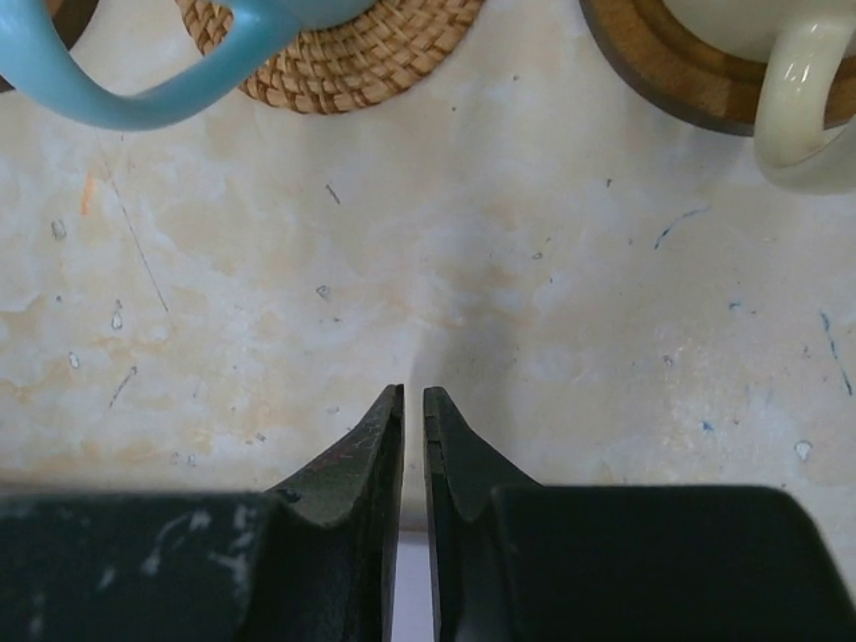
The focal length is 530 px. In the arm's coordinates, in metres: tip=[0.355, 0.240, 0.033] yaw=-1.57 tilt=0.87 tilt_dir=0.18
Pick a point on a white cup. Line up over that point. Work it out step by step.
White cup: pixel (800, 36)
Spot straight below the gripper: (426, 388)
Offset right in the image: about 0.088 m
Offset up in the image: about 0.082 m
Image right, in the arm's axes = (cos(yaw), sin(yaw)) = (cos(-1.57), sin(-1.57)) = (0.001, -1.000)
Image up, in the arm's axes = (-sin(yaw), cos(yaw)) = (1.000, 0.001)
Move = offset right * image right + offset up * image up = 0.088 * (0.001, -1.000) + 0.082 * (1.000, 0.001) = (0.082, -0.088) m
Goal = tip + move = (0.355, 0.240) + (0.082, -0.088) = (0.437, 0.152) m
Length of the move = sqrt(0.082^2 + (-0.088)^2) = 0.120 m
Lined up before the move (within 0.02 m)? 0.120 >= 0.02, so no
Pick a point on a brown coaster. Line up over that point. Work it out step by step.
Brown coaster: pixel (709, 87)
Spot straight below the gripper: (426, 388)
Offset right in the image: about 0.077 m
Offset up in the image: about 0.082 m
Image right, in the arm's axes = (cos(yaw), sin(yaw)) = (cos(-1.57), sin(-1.57)) = (0.001, -1.000)
Image up, in the arm's axes = (-sin(yaw), cos(yaw)) = (1.000, 0.001)
Move = offset right * image right + offset up * image up = 0.077 * (0.001, -1.000) + 0.082 * (1.000, 0.001) = (0.082, -0.077) m
Goal = tip + move = (0.355, 0.240) + (0.082, -0.077) = (0.437, 0.163) m
Length of the move = sqrt(0.082^2 + (-0.077)^2) = 0.112 m
Lined up before the move (within 0.02 m)? 0.112 >= 0.02, so no
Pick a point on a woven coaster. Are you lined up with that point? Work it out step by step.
Woven coaster: pixel (345, 67)
Spot straight below the gripper: (426, 388)
Offset right in the image: about -0.023 m
Offset up in the image: about 0.097 m
Image right, in the arm's axes = (cos(yaw), sin(yaw)) = (cos(-1.57), sin(-1.57)) = (0.001, -1.000)
Image up, in the arm's axes = (-sin(yaw), cos(yaw)) = (1.000, 0.001)
Move = offset right * image right + offset up * image up = -0.023 * (0.001, -1.000) + 0.097 * (1.000, 0.001) = (0.097, 0.023) m
Goal = tip + move = (0.355, 0.240) + (0.097, 0.023) = (0.452, 0.263) m
Length of the move = sqrt(0.097^2 + 0.023^2) = 0.100 m
Lined up (within 0.02 m)? 0.100 >= 0.02, so no
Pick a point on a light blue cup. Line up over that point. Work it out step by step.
Light blue cup: pixel (36, 66)
Spot straight below the gripper: (426, 388)
Offset right in the image: about -0.037 m
Offset up in the image: about 0.058 m
Image right, in the arm's axes = (cos(yaw), sin(yaw)) = (cos(-1.57), sin(-1.57)) = (0.001, -1.000)
Image up, in the arm's axes = (-sin(yaw), cos(yaw)) = (1.000, 0.001)
Move = offset right * image right + offset up * image up = -0.037 * (0.001, -1.000) + 0.058 * (1.000, 0.001) = (0.058, 0.037) m
Goal = tip + move = (0.355, 0.240) + (0.058, 0.037) = (0.413, 0.277) m
Length of the move = sqrt(0.058^2 + 0.037^2) = 0.069 m
Lined up before the move (within 0.02 m)? 0.069 >= 0.02, so no
